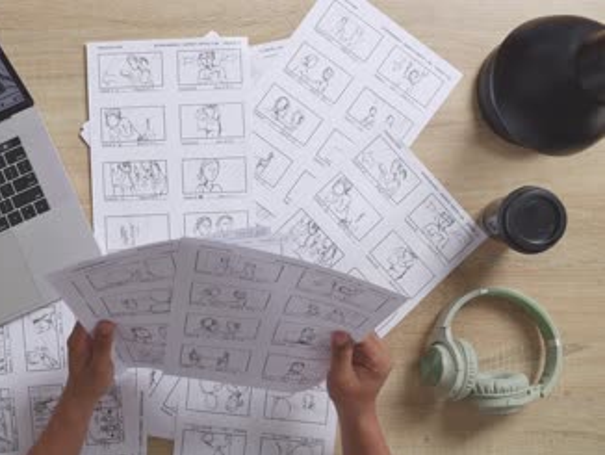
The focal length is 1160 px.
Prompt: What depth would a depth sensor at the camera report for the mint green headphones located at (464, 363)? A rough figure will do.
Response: about 4 feet

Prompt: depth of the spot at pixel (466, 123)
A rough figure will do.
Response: about 5 feet

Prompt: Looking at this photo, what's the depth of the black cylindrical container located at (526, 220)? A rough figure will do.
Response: about 4 feet

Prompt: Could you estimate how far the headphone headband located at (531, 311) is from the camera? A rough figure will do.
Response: about 5 feet

